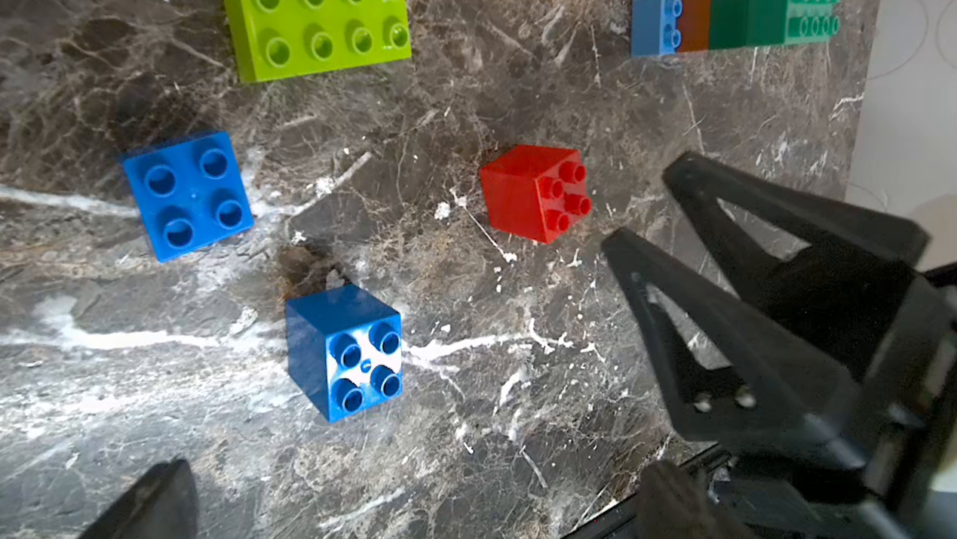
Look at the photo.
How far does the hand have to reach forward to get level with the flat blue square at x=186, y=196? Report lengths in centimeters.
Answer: 8.0
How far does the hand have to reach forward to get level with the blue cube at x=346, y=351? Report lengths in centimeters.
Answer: 7.3
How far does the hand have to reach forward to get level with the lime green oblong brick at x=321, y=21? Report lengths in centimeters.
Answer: 12.1
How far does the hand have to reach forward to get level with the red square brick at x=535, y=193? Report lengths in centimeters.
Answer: 14.9
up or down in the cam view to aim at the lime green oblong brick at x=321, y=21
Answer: up
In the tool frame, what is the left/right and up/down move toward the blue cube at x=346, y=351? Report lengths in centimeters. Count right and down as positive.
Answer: [-2.2, 3.4]
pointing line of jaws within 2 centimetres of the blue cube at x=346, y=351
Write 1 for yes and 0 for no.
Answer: 0
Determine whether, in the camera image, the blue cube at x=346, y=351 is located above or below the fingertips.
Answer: above
